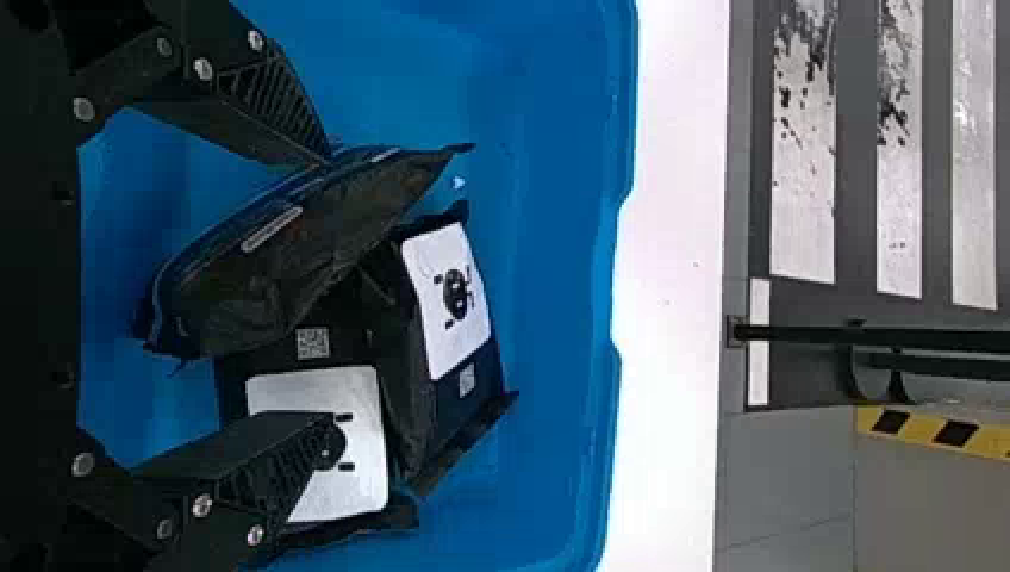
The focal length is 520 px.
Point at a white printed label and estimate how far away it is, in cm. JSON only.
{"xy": [439, 263], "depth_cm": 24.0}
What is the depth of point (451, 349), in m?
0.25
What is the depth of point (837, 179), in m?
1.96
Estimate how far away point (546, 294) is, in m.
0.30
